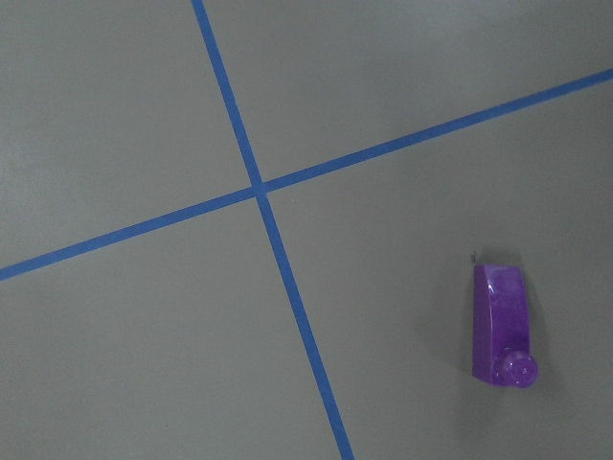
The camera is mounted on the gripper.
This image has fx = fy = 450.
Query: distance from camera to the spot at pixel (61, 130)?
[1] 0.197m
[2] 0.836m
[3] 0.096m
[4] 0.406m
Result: 4
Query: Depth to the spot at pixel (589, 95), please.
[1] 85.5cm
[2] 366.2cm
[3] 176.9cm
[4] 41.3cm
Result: 4
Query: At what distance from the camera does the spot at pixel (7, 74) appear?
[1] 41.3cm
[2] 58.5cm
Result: 1
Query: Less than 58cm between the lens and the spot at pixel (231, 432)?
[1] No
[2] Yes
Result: 2
